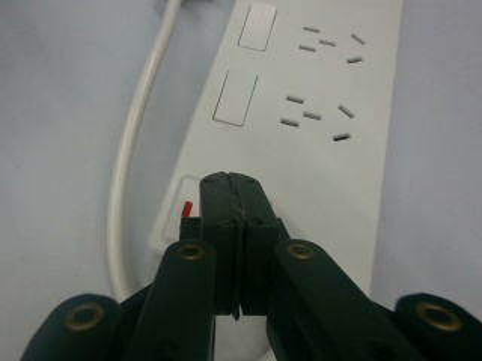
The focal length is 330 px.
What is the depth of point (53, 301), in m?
0.142
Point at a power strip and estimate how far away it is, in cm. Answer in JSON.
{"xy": [288, 127], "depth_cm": 14.4}
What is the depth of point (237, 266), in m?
0.076
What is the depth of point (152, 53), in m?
0.152
